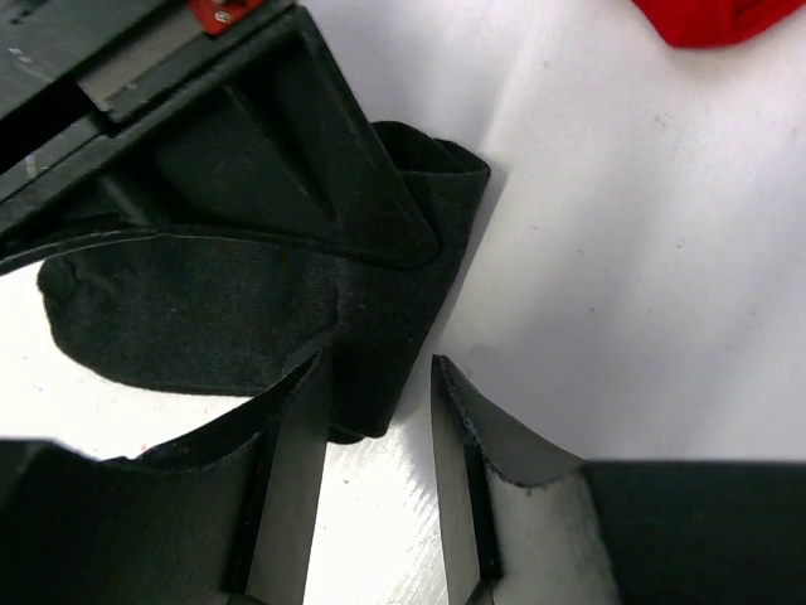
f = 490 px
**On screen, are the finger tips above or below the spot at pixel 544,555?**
Above

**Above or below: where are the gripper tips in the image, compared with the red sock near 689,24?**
Below

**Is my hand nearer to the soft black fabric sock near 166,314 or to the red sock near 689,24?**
The soft black fabric sock

